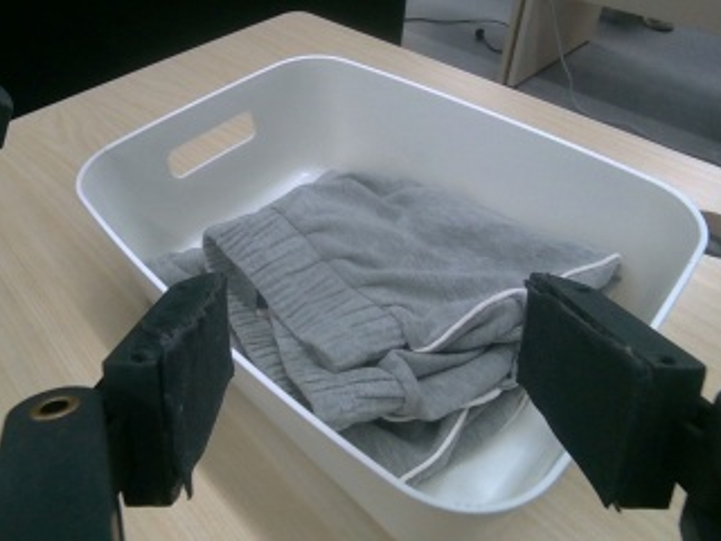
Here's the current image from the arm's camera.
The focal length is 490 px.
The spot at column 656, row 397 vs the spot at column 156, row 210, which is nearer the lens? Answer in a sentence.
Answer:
The spot at column 656, row 397 is in front.
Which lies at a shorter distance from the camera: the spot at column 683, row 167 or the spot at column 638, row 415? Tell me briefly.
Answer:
The spot at column 638, row 415, I think.
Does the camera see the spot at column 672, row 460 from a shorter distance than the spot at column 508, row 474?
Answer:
Yes
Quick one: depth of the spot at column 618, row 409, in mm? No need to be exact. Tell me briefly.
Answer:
About 74mm.
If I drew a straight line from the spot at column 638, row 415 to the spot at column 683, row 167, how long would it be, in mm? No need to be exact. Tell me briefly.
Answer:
419mm or so.
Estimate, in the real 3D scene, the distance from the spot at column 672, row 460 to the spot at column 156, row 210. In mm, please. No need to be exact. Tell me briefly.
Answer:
306mm
